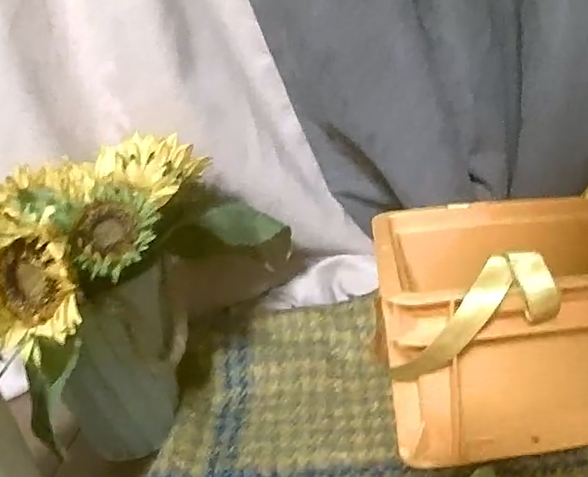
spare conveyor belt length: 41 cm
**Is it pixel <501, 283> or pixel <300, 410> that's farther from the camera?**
pixel <300, 410>

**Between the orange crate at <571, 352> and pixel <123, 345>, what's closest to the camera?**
the orange crate at <571, 352>

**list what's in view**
Sunflowers in a vase, an orange crate with a shiny ribbon on it, a checked cloth, and pale and grey fabric behind.

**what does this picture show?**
It shows a vase of sunflowers and an orange crate with a yellow ribbon, set around a checked cloth with draped fabric behind.

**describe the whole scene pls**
A vase of sunflowers stands on the left and an orange crate with a shiny yellow ribbon over its side is on the right. A green and blue checked cloth lies between them. Pale and grey fabric hangs at the back.

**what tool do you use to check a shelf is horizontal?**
a spirit level

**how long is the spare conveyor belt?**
The spare conveyor belt is 41 cm long.

